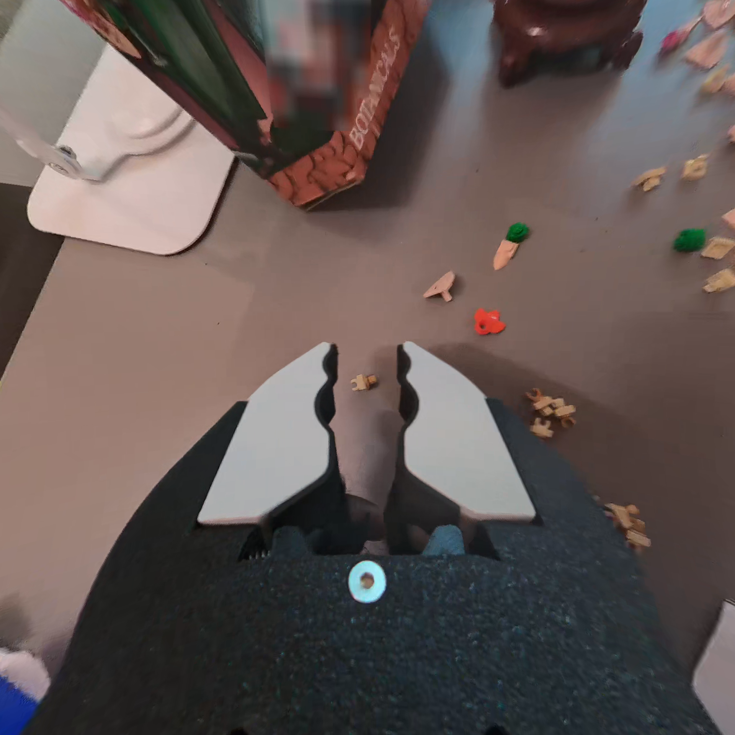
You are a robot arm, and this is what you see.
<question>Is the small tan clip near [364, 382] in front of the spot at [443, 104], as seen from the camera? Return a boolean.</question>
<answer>true</answer>
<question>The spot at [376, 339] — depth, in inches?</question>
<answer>6.8 inches, roughly.</answer>
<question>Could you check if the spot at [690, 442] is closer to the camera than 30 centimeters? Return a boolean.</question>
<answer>true</answer>
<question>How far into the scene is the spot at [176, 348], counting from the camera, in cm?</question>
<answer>19.6 centimeters.</answer>
